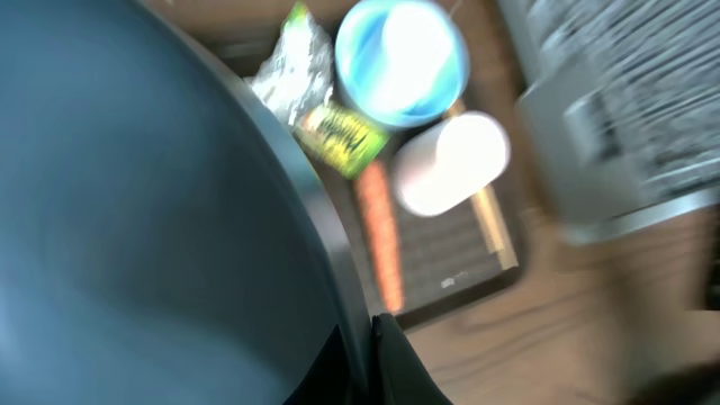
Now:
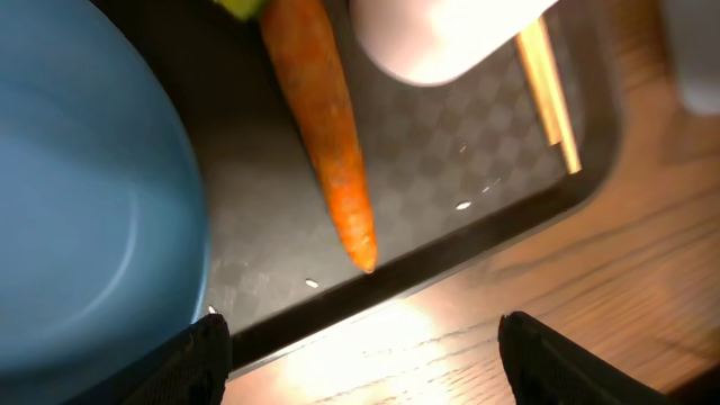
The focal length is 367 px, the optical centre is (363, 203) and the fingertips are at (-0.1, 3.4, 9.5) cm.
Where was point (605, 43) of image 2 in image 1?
[518, 202]
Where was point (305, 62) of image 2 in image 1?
[374, 199]
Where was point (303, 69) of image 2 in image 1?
[372, 202]
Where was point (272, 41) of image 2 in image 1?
[358, 189]
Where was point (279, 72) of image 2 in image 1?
[359, 204]
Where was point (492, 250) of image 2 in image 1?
[461, 308]
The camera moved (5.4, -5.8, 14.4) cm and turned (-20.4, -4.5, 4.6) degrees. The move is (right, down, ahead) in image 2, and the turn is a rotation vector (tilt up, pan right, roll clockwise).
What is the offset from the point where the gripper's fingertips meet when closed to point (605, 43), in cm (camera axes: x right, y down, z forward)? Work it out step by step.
In image 1: (518, 202)
Lens distortion: small
Corrected for the turn = (518, 202) rotated by (20.4, 4.5, -4.6) degrees = (561, 47)
Parallax in x = 561 - 605 = -44 px
Pixels from centre = 561 - 363 = 198 px
Depth = (focal length × move right - pixels from centre × move ahead) / parallax = (367 × 5.4 - 198 × 14.4) / (-44) = (1981.8 - 2851.2) / (-44) = -869.4 / (-44) = 19.8 cm
Right of the camera ≈ 13.3 cm
Down from the camera ≈ -8.8 cm
Offset = (right, down, depth) - fingertips = (13.3, -8.8, 19.8) - (-0.1, 3.4, 9.5) = (13.4, -12.2, 10.3) cm
If I closed now, would that point be between the fingertips? no
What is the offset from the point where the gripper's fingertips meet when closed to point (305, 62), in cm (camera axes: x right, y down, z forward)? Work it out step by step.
In image 1: (374, 199)
Lens distortion: small
Corrected for the turn = (374, 199) rotated by (20.4, 4.5, -4.6) degrees = (399, 59)
Parallax in x = 399 - 305 = 94 px
Pixels from centre = 399 - 363 = 36 px
Depth = (focal length × move right - pixels from centre × move ahead) / parallax = (367 × 5.4 - 36 × 14.4) / 94 = (1981.8 - 518.4) / 94 = 1463.4 / 94 = 15.6 cm
Right of the camera = (x - centre x) × depth / focal length = (305 - 363) × 15.6 / 367 = -2.5 cm
Down from the camera = (y - centre y) × depth / focal length = (62 - 203) × 15.6 / 367 = -6.0 cm
Offset = (right, down, depth) - fingertips = (-2.5, -6.0, 15.6) - (-0.1, 3.4, 9.5) = (-2.4, -9.4, 6.1) cm
If I closed now, would that point be between the fingertips? no
